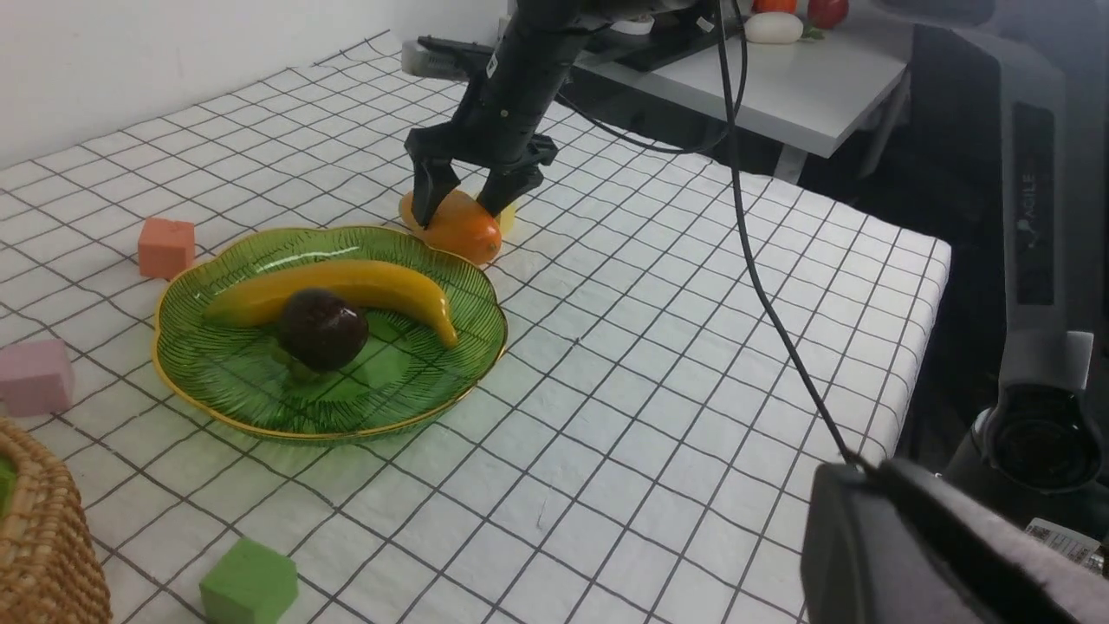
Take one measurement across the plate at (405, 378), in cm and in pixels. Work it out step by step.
True span: about 25.1 cm
Opposite edges: (154, 341), (507, 329)
Span in pixels = sqrt((507 - 154)^2 + (341 - 329)^2) = 353 px
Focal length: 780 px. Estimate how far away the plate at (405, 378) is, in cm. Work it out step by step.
Depth = focal length * true span / span in pixels = 780 * 25.1 / 353 = 55.5 cm
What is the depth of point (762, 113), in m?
1.213
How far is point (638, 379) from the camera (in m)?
0.654
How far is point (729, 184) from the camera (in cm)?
99.1
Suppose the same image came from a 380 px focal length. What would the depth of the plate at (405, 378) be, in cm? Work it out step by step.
Depth = focal length * true span / span in pixels = 380 * 25.1 / 353 = 27.0 cm
